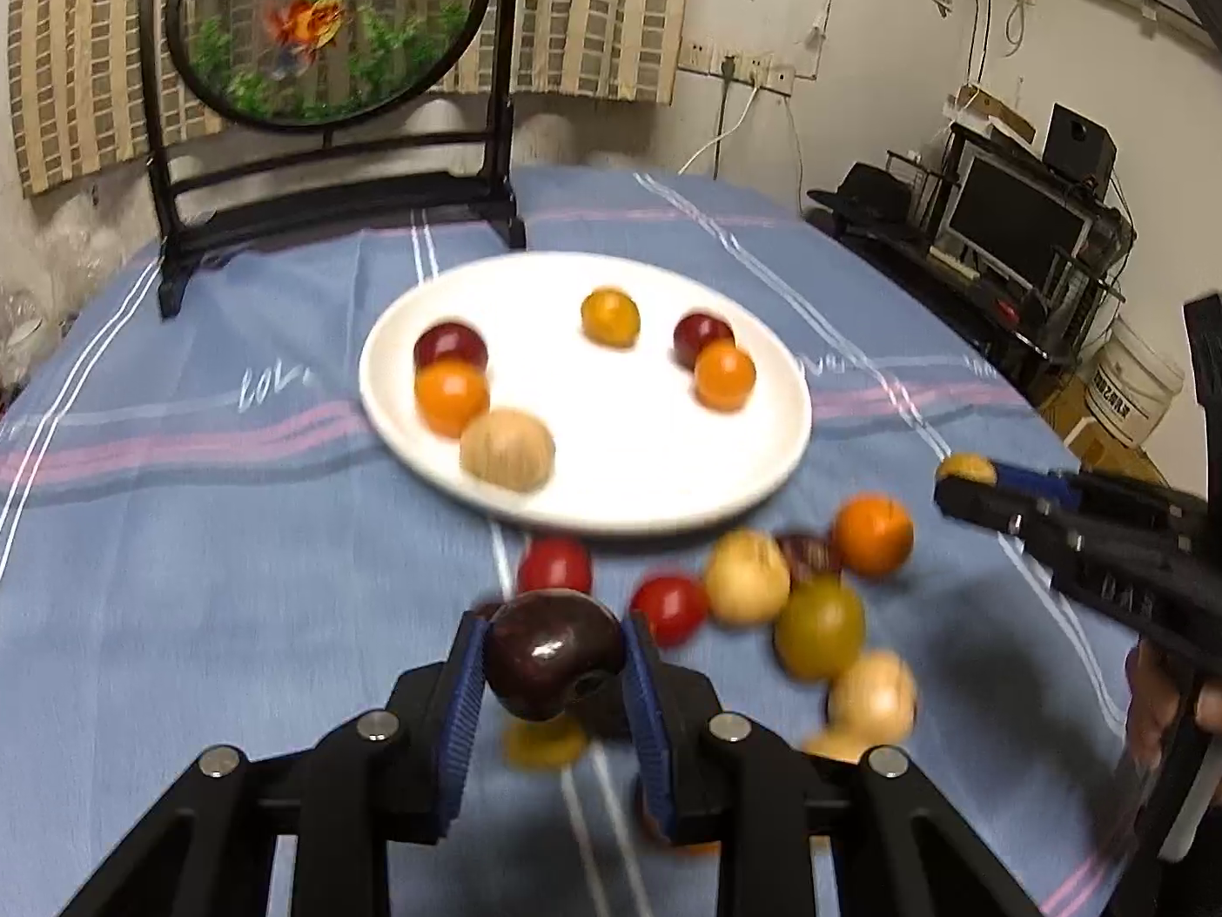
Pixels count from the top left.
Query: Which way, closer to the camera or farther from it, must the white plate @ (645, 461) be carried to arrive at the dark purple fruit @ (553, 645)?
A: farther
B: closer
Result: B
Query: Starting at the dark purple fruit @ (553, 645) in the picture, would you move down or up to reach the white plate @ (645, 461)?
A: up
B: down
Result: A
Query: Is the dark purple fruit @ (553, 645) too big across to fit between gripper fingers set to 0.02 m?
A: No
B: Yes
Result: B
